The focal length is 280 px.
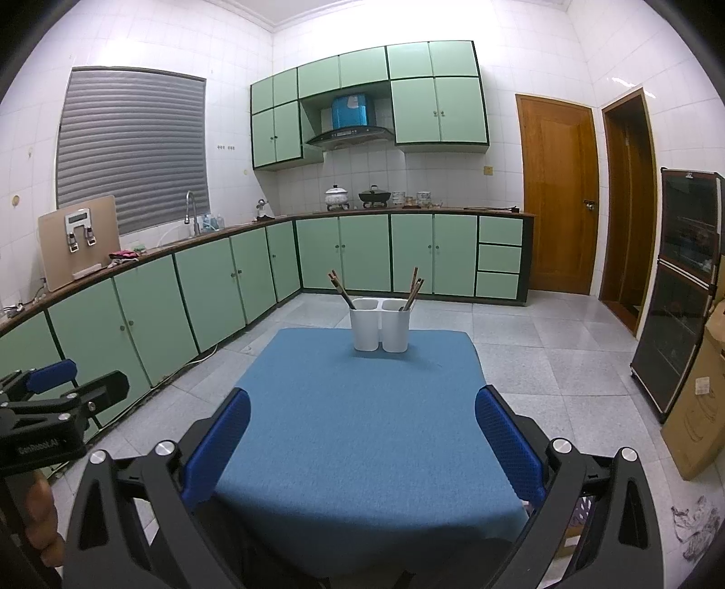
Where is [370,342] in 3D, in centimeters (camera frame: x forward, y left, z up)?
(71.3, -2.1, -8.7)

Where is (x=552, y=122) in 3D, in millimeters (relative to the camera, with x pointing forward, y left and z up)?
(1759, -1844, 1807)

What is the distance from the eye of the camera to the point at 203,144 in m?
1.88

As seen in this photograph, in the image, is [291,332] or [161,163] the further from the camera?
[161,163]

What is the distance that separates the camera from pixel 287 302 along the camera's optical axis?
2555mm

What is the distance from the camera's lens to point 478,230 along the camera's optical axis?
2.02 metres

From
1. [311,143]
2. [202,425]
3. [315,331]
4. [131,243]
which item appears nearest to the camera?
[202,425]

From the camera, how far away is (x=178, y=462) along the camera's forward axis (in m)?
0.06

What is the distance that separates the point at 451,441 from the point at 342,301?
2.11 metres

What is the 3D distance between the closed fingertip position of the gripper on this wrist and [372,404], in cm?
43.8

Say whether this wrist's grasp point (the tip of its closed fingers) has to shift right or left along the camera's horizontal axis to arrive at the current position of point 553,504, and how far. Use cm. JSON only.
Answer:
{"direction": "right", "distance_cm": 4.8}

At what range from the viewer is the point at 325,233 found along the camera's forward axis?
2.48m

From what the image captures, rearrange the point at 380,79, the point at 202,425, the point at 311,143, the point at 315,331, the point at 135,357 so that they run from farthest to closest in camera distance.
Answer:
the point at 311,143 > the point at 380,79 > the point at 135,357 > the point at 315,331 > the point at 202,425

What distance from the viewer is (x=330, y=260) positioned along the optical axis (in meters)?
2.58

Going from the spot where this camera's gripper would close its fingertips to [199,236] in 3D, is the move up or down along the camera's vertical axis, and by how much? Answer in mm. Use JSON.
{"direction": "up", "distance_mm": 569}

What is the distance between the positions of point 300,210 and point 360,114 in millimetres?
1318

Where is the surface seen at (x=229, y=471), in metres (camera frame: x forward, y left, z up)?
(0.375, 0.226, -0.278)

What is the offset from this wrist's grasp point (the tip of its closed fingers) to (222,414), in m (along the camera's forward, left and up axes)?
(-0.039, 0.054, -0.003)

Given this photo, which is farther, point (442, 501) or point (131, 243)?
point (131, 243)

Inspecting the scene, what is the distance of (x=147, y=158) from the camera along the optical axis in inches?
54.82

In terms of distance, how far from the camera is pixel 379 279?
8.172 ft

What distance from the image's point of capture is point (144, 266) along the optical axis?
1165mm

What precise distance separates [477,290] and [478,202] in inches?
35.52

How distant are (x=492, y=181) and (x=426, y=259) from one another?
1076mm

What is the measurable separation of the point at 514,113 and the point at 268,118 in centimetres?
248.3

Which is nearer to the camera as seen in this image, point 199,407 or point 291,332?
point 291,332

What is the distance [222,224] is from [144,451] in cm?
198.8
